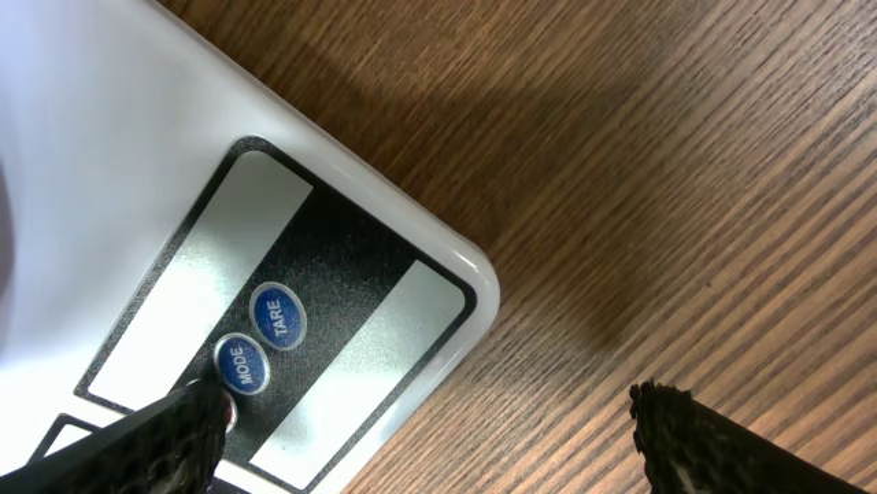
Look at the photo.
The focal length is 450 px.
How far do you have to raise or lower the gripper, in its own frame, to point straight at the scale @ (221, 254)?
1.3 inches up
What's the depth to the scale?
3.3 inches
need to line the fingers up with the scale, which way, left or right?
left
